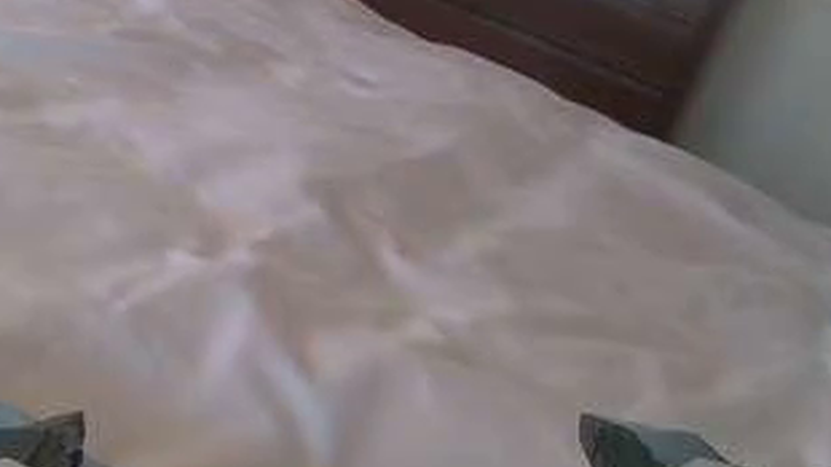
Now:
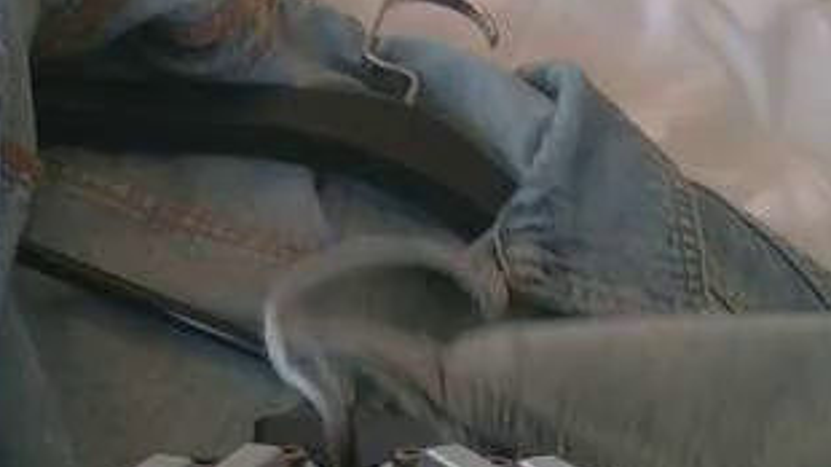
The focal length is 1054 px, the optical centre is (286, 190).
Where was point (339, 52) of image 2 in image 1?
out of view
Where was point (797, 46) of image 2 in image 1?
[386, 405]
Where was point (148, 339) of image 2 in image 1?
out of view
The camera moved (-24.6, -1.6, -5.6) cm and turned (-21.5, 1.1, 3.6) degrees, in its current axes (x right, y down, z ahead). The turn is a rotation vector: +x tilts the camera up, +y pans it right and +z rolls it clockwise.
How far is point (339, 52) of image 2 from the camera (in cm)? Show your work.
In image 1: out of view, so can't triangulate
Depth ≈ 43.8 cm
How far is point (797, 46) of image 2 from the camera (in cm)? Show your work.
In image 1: (386, 405)
Lens distortion: small
Without the rotation = (386, 405) rotated by (21.5, -1.1, -3.6) degrees = (366, -1)
Disparity in x = 366 - 797 = -431 px
Pixels from centre = 366 - 286 = 80 px
Depth = (focal length · move right - pixels from centre · move ahead) / disparity = (1054 · (-24.6) - 80 · (-5.6)) / (-431) = (-25928.4 - (-448)) / (-431) = -25480.4 / (-431) = 59.1 cm
